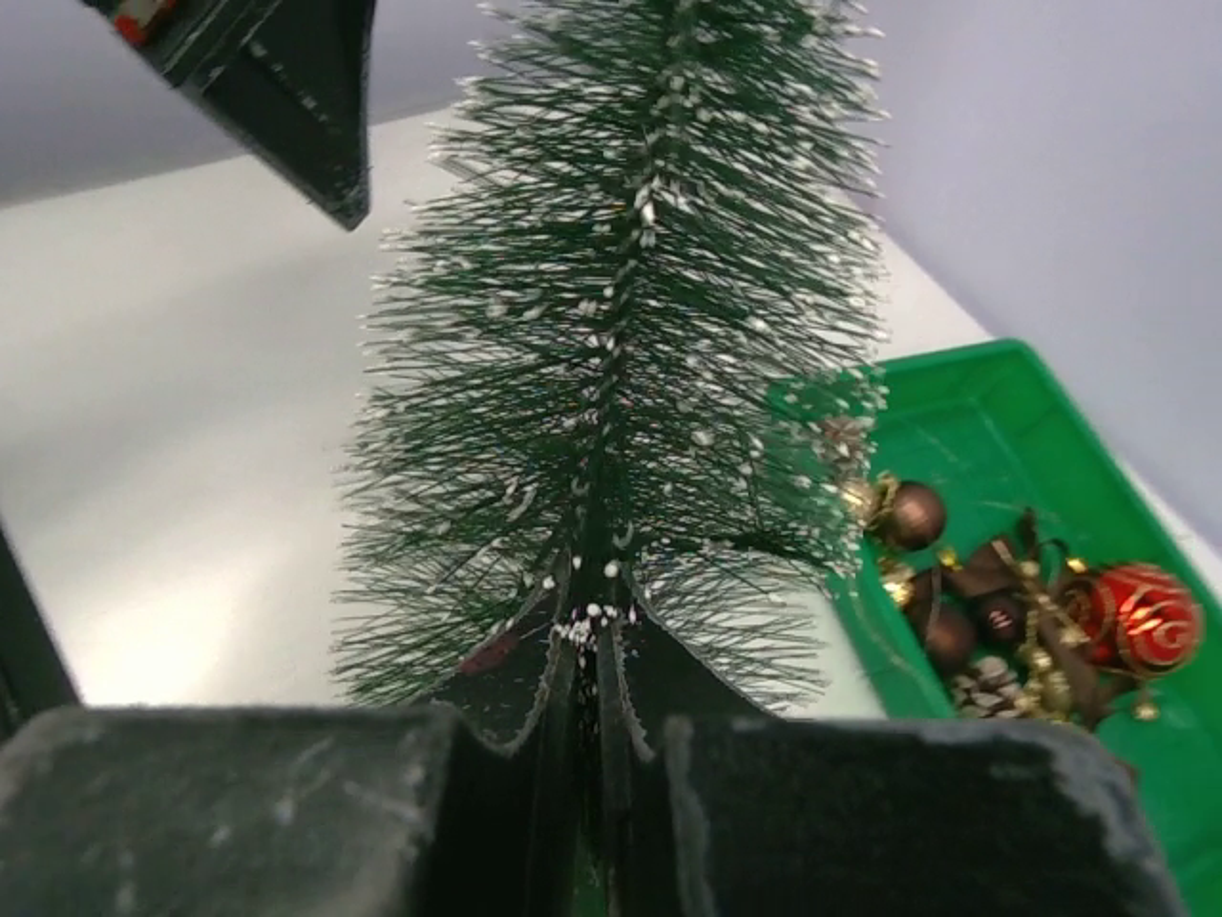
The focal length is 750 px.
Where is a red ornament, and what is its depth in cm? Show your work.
Position in the image: (1138, 616)
Edges: (1091, 639), (1188, 593)
Apparent span = √((1188 − 1091)² + (639 − 593)²) = 107 px
True span ≈ 6.5 cm
Distance = focal length × true span / apparent span = 750 × 6.5 / 107 = 45.6 cm
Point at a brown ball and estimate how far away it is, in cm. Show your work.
Position in the image: (913, 524)
Edges: (905, 549), (927, 488)
Apparent span = √((927 − 905)² + (549 − 488)²) = 65 px
True span ≈ 4.3 cm
Distance = focal length × true span / apparent span = 750 × 4.3 / 65 = 49.6 cm
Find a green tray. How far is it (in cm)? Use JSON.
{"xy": [978, 425], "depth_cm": 59.8}
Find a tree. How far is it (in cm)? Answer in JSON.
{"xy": [652, 256], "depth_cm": 12.9}
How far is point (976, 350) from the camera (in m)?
0.553
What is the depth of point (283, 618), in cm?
39.9
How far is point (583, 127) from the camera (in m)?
0.127
